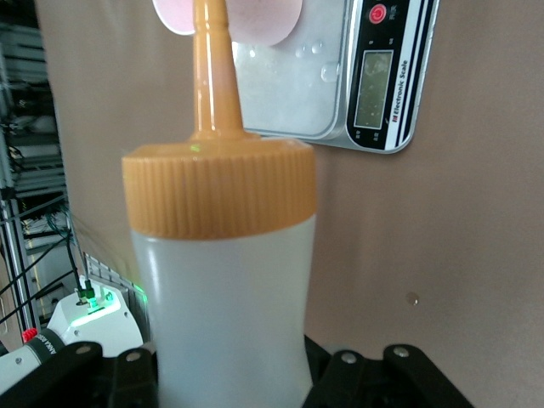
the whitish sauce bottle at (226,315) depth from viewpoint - 8 cm
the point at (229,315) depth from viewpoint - 8 cm
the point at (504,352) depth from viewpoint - 25 cm
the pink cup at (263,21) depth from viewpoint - 23 cm
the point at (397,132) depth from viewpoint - 24 cm
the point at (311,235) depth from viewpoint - 14 cm
